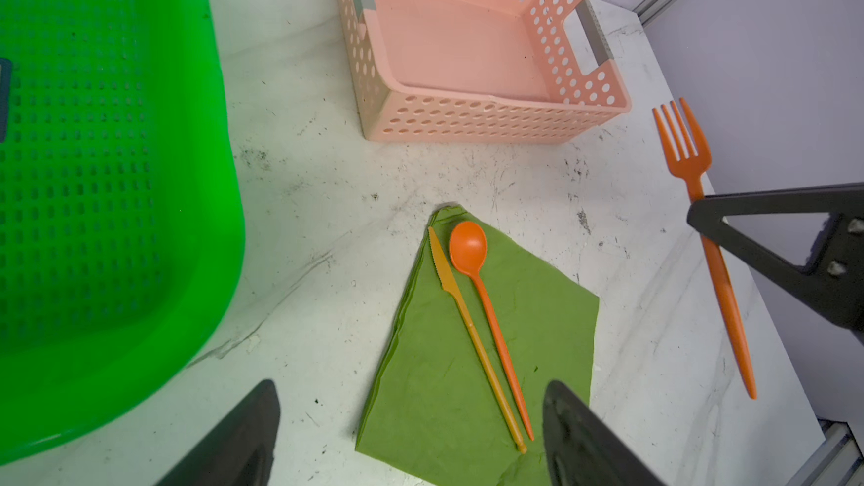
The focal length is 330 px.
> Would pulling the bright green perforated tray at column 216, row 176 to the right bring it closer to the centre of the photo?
yes
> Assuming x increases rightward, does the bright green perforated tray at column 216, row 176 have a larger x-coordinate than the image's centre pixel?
no
